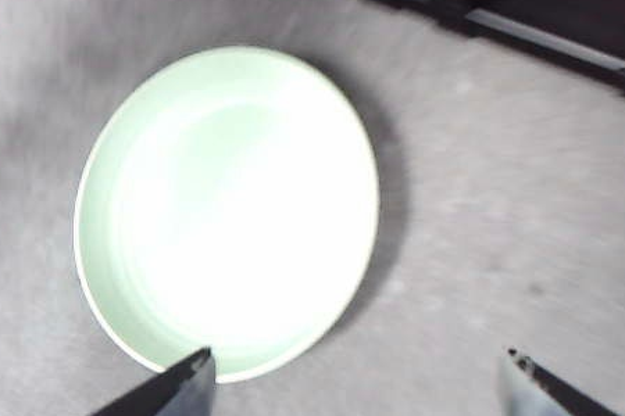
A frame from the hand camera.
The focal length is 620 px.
<question>I want to know the distance between the gripper fingertips and the green plate located at 225,221. A rough figure will do.</question>
<answer>About 0.28 metres</answer>
